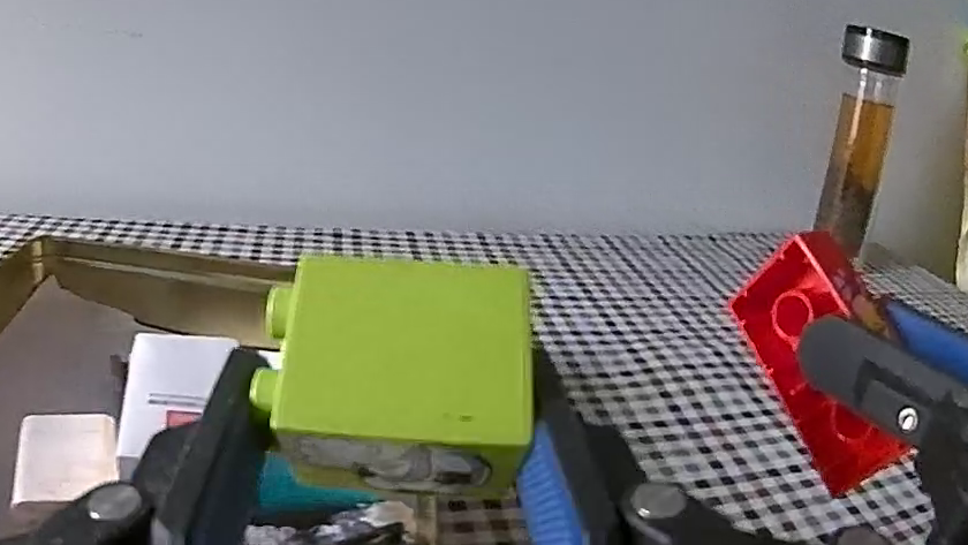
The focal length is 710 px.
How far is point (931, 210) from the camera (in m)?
0.654
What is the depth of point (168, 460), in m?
0.088
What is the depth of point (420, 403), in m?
0.100
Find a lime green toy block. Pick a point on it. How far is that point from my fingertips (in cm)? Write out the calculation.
Where the fingertips would meet: pixel (385, 372), depth ≈ 13.1 cm
Lime green toy block: pixel (402, 387), depth ≈ 10.1 cm
Forward = object depth - fingertip depth = 10.1 - 13.1 = -3.0 cm
Right of the fingertips ≈ 0.3 cm
Down from the fingertips ≈ -0.5 cm
Distance = sqrt(forward^2 + right^2 + down^2) = sqrt((-3.0)^2 + 0.3^2 + (-0.5)^2) = 3.1 cm
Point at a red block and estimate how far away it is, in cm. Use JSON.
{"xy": [806, 284], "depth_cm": 15.9}
